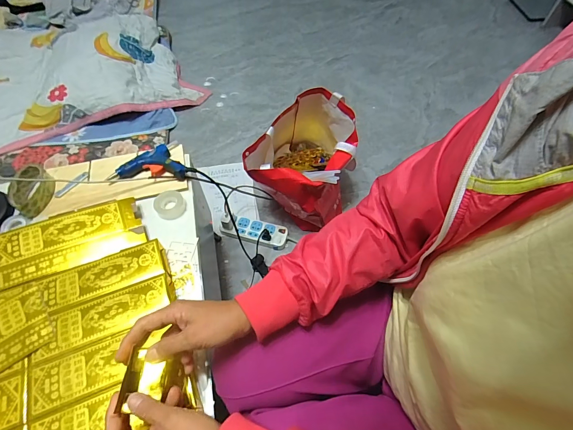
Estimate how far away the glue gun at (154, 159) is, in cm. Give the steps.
Edge pixels: (117, 168), (192, 169)
Physical size ≈ 15.1 cm
Size in pixels = sqrt((192 - 117)^2 + (169 - 168)^2) = 75 px
Focal length ≈ 310 px
Depth = focal length * physical size / size in pixels = 310 * 15.1 / 75 = 62.4 cm
